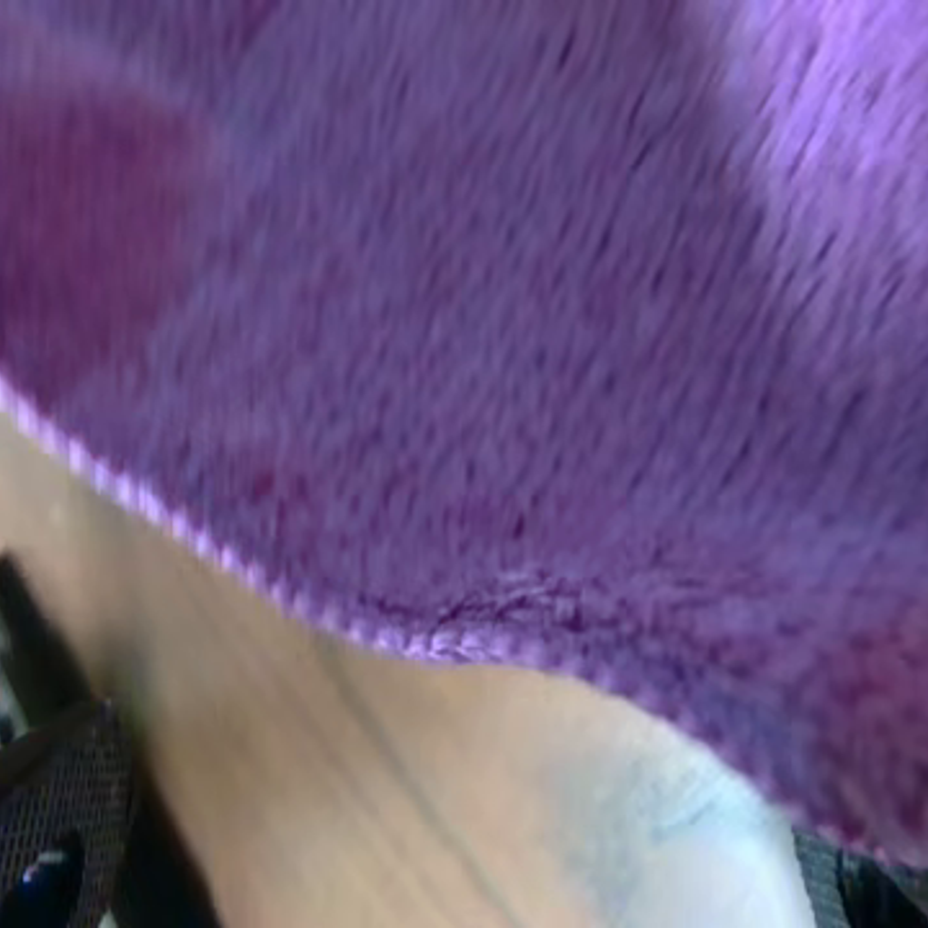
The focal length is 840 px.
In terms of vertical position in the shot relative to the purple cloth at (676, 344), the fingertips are further down.
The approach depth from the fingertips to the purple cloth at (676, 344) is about 1.8 centimeters.
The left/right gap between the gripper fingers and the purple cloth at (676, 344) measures 2.5 centimeters right.
